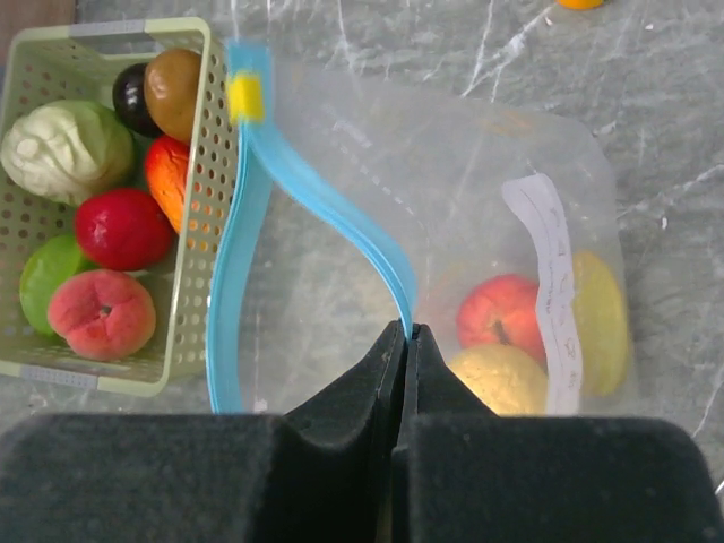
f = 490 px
the red apple at [123, 229] breadth (cm) = 7.0
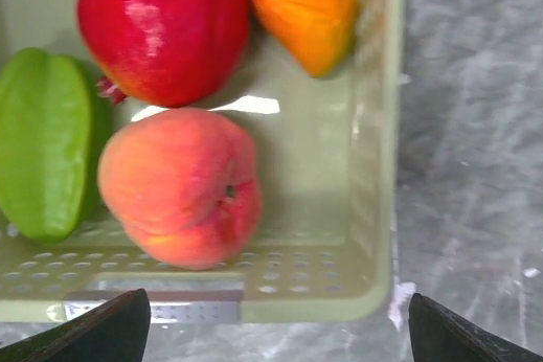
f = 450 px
the peach at [176, 165] breadth (cm) = 7.3
